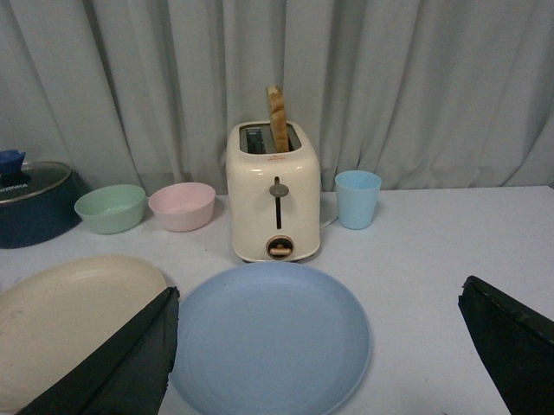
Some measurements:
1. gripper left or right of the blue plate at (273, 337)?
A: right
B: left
A
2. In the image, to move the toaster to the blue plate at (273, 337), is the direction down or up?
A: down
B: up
A
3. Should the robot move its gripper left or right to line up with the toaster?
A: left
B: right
A
